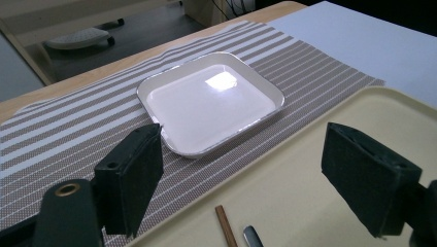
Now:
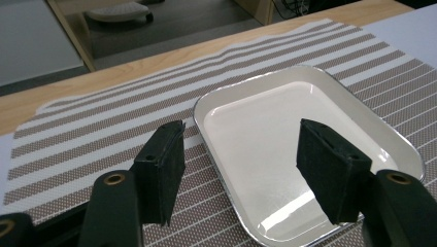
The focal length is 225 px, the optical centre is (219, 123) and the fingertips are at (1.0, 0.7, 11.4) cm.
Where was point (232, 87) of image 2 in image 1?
[164, 73]
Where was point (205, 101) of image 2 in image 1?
[145, 85]
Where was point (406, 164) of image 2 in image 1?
[278, 101]
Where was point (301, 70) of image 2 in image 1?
[215, 56]
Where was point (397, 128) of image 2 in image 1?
[279, 84]
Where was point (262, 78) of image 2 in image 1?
[187, 65]
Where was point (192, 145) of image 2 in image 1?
[136, 115]
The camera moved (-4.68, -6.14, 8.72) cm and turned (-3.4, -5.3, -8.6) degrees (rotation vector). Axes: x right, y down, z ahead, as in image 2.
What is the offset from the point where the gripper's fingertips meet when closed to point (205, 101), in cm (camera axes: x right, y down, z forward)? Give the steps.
Match in image 1: (145, 85)
Lens distortion: small
Corrected for the turn = (145, 85) rotated by (3.4, 5.3, 8.6) degrees = (174, 63)
Disparity in y = 63 − 101 = -38 px
Pixels from centre = 63 − 123 = -60 px
Depth = (focal length × move down − pixels from centre × move ahead) / disparity = (225 × (-6.14) − (-60) × 8.72) / (-38) = (-1381.5 − (-523.2)) / (-38) = -858.3 / (-38) = 22.6 cm
Right of the camera = (x − centre x) × depth / focal length = (205 − 219) × 22.6 / 225 = -1.4 cm
Down from the camera = (y − centre y) × depth / focal length = (101 − 123) × 22.6 / 225 = -2.2 cm
Offset = (right, down, depth) − fingertips = (-1.4, -2.2, 22.6) − (1.0, 0.7, 11.4) = (-2.4, -2.9, 11.2) cm
Between the fingers? no
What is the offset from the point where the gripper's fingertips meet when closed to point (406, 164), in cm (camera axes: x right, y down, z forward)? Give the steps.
Match in image 1: (278, 101)
Lens distortion: small
Corrected for the turn = (278, 101) rotated by (3.4, 5.3, 8.6) degrees = (305, 98)
Disparity in x = 305 − 406 = -101 px
Pixels from centre = 305 − 219 = 86 px
Depth = (focal length × move right − pixels from centre × move ahead) / disparity = (225 × (-4.68) − 86 × 8.72) / (-101) = (-1053 − 749.92) / (-101) = -1802.92 / (-101) = 17.9 cm
Right of the camera ≈ 15.2 cm
Down from the camera ≈ 3.3 cm
Offset = (right, down, depth) − fingertips = (15.2, 3.3, 17.9) − (1.0, 0.7, 11.4) = (14.2, 2.6, 6.5) cm
Between the fingers? no
